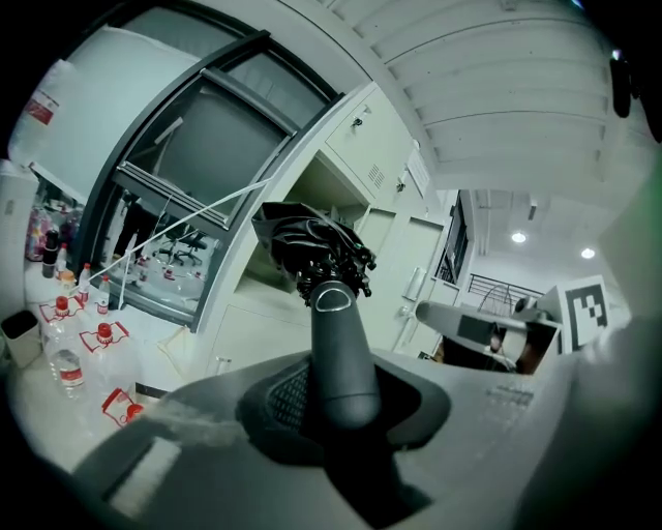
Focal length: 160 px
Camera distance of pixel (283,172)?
32.8 cm
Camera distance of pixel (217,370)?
30.5 cm
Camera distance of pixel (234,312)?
31.6 cm
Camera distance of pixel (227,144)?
73.6 cm
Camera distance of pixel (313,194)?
64.7 cm
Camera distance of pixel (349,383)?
7.3 cm
